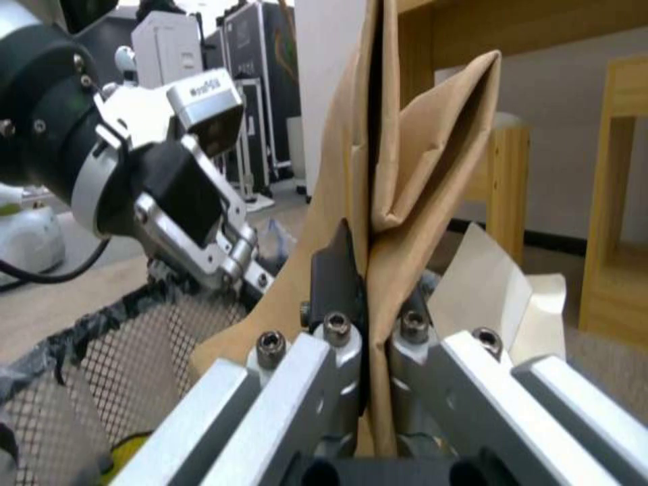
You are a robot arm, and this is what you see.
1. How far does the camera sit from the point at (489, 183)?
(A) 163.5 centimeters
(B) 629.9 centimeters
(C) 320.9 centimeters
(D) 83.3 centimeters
D
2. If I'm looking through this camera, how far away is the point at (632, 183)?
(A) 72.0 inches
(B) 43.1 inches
B
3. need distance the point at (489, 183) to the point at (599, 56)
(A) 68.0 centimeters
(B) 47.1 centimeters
A
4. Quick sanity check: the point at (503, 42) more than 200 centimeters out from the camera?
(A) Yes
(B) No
B
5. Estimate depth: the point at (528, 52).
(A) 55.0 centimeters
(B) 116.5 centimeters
B
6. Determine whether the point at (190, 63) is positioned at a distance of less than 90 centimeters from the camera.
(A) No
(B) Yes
A
